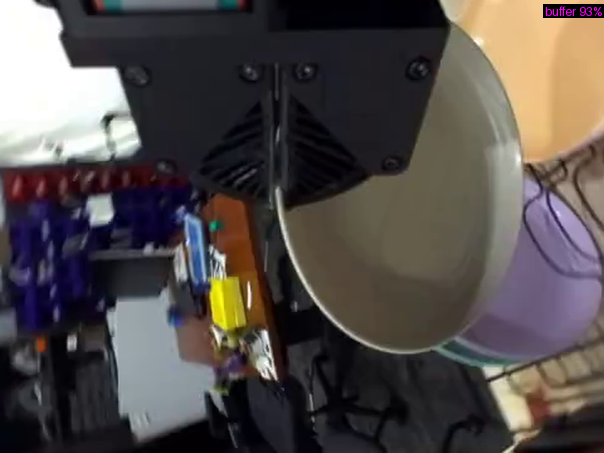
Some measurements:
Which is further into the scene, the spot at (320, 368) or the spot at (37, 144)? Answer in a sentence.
The more distant is the spot at (37, 144).
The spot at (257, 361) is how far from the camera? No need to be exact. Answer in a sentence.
I'd say 1.6 metres.
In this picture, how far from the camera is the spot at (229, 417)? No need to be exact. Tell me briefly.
Somewhere near 2.8 metres.
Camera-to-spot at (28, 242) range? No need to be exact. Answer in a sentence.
It's roughly 3.7 metres from the lens.
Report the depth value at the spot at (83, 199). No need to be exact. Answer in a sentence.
It's 3.9 metres away.
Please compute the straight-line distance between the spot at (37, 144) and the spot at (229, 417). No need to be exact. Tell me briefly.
Around 2.8 metres.
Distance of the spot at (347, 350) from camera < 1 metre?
no
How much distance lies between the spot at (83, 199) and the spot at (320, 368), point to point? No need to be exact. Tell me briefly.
About 2.5 metres apart.
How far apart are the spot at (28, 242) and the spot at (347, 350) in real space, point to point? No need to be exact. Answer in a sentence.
It's about 2.7 metres.
